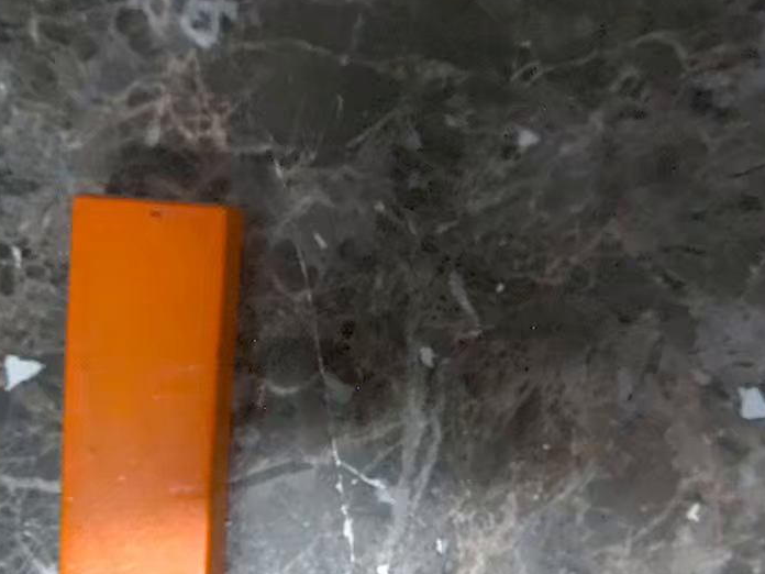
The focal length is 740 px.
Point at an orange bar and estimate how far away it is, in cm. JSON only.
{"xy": [154, 256], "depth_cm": 13.5}
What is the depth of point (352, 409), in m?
0.152
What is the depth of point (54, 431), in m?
0.153
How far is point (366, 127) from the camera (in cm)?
14.6
